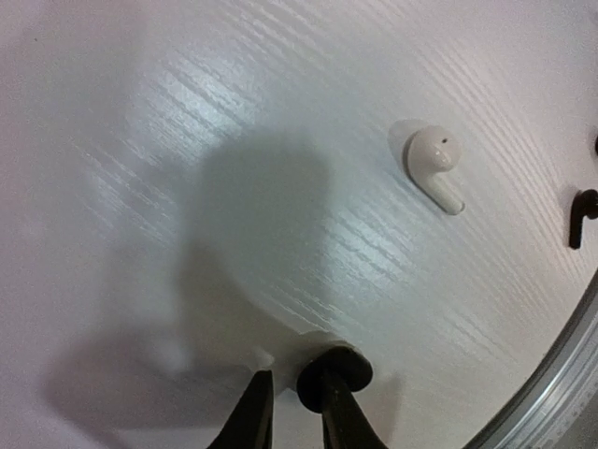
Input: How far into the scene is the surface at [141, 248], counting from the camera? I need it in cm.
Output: 8.5 centimeters
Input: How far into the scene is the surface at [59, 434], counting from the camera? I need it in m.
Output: 0.093 meters
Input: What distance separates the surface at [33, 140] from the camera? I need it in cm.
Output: 7.2 centimeters
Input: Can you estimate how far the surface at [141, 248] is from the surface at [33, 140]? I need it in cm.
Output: 4.9 centimeters
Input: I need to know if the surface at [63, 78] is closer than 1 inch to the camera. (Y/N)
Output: N
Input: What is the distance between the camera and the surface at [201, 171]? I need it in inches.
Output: 3.3 inches
